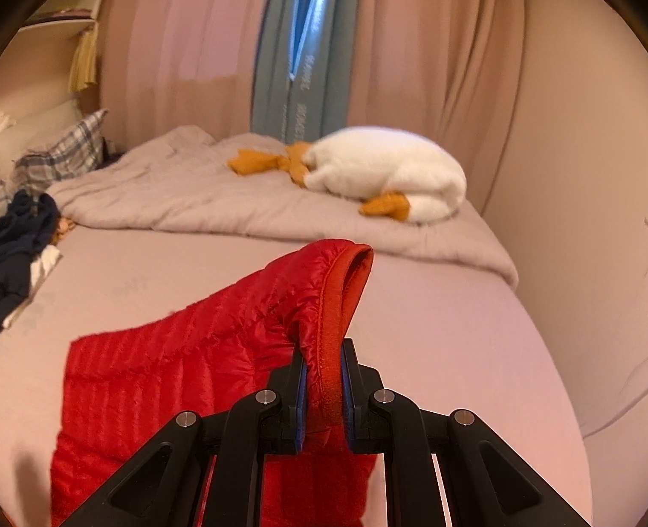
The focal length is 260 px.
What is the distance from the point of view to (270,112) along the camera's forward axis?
3.581ft

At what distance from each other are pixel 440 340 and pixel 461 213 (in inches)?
20.66

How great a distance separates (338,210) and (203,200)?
357 millimetres

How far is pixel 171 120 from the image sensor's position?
107.7 centimetres

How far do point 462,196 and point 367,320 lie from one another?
0.506 metres

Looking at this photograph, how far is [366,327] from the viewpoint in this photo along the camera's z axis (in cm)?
44.2

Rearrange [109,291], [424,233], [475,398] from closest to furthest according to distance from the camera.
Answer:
[475,398] < [109,291] < [424,233]

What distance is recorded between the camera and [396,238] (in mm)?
634

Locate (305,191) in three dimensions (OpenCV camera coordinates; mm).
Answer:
(-50, -201, 717)

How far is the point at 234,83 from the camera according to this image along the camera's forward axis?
100.6 centimetres

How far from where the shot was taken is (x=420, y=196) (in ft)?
2.161

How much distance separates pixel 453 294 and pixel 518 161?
1004 mm

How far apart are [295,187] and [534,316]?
3.491ft

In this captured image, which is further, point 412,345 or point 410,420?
point 412,345

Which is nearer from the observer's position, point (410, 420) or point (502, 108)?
point (410, 420)

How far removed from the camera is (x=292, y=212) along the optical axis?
0.635 metres

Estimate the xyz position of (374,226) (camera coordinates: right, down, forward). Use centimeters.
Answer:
(12.4, -9.1, 64.0)

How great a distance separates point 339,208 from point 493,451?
2.174ft

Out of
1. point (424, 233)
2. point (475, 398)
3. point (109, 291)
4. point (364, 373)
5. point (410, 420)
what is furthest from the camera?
point (424, 233)

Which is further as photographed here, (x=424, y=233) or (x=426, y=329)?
(x=424, y=233)

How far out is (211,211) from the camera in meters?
0.610

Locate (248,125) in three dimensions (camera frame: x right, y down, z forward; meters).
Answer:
(-0.367, -0.680, 1.124)

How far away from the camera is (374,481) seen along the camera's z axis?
0.224m
